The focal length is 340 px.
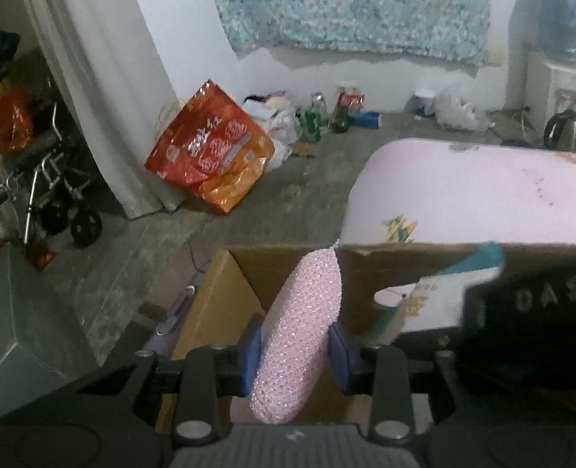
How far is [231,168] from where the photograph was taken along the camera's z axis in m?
1.21

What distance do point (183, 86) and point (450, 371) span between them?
1265mm

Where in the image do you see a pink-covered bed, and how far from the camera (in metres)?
(493, 190), 0.381 metres

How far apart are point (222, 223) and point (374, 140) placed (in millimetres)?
705

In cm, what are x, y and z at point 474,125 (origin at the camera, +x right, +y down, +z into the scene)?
(79.7, -48.0, 123.1)

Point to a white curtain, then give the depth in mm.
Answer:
[111,82], 953 mm

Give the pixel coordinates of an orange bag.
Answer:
(214,149)

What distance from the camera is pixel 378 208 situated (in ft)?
1.40

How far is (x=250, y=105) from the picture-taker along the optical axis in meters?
1.41

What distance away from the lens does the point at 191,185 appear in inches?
46.03

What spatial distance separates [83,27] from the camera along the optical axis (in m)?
0.79

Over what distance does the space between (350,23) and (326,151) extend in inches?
23.44

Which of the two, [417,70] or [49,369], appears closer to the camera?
[49,369]

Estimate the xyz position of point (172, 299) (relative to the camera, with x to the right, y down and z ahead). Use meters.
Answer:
(-0.161, 0.090, 0.438)

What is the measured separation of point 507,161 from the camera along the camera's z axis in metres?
0.41

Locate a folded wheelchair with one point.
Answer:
[61, 190]

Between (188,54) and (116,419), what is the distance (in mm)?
1347

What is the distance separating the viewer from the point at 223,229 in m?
1.15

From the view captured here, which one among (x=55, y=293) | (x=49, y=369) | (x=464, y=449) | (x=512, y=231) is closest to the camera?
(x=464, y=449)

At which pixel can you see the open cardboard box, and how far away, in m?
(403, 271), 0.214 m

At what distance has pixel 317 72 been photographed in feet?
4.72

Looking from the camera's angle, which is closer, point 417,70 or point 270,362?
point 270,362
